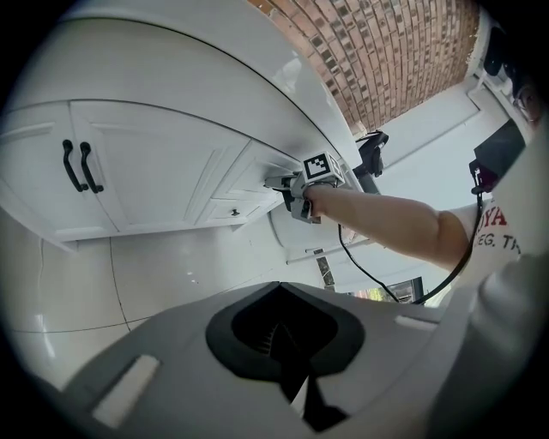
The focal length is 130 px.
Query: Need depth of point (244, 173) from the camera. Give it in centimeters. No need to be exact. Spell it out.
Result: Thirty-three centimetres.
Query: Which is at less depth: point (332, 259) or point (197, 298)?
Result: Point (197, 298).
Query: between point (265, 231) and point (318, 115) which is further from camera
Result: Point (265, 231).
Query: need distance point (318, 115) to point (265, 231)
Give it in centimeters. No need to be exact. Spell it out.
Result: Ninety-six centimetres.
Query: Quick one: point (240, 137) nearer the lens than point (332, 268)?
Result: Yes.
